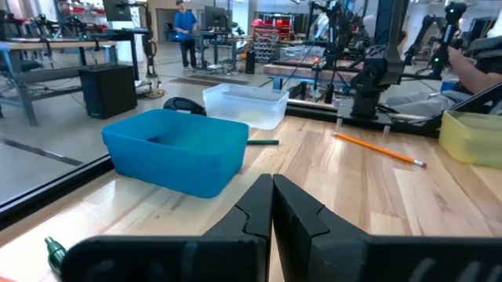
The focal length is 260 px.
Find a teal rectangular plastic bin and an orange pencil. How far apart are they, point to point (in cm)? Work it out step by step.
Teal rectangular plastic bin: pixel (175, 149), depth ≈ 30.7 cm
Orange pencil: pixel (406, 159), depth ≈ 45.7 cm
Difference in the image plane ≈ 37.3 cm
Depth difference = 45.7 - 30.7 = 15.0 cm
Straight-line distance = √(difference in the image plane² + depth difference²) = √(37.3² + 15.0²) = 40.2 cm
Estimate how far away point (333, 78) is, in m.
1.567
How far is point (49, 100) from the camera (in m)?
3.527
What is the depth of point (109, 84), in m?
2.976
